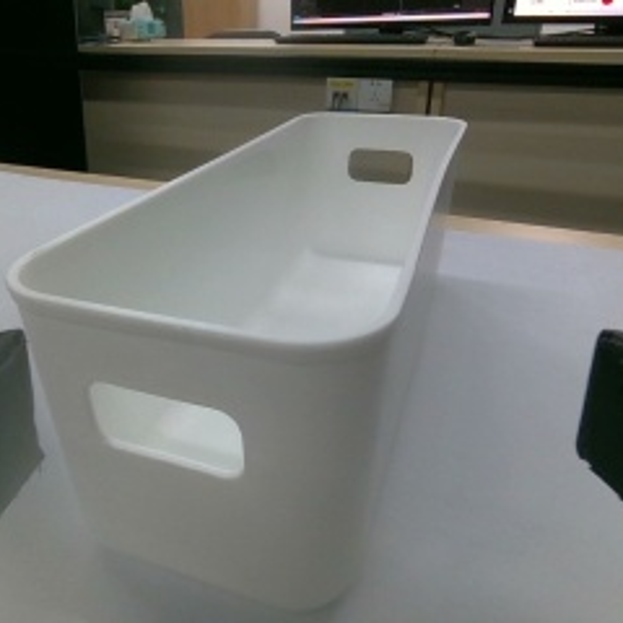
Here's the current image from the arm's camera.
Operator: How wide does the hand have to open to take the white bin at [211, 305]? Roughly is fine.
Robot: 9cm.
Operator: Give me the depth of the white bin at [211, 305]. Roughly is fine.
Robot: 26cm.
